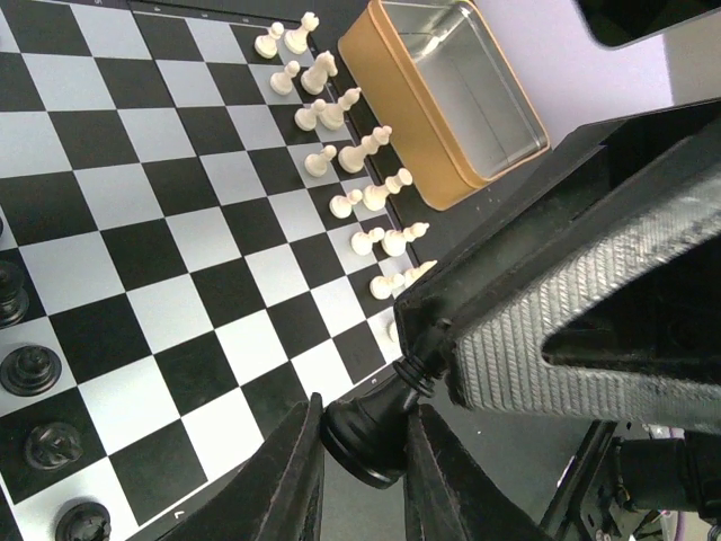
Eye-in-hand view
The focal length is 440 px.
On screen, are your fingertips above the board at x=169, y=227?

No.

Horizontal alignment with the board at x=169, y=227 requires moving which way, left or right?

Left.

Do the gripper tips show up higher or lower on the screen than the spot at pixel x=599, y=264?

Lower.

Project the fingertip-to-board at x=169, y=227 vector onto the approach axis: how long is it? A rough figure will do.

14 centimetres.

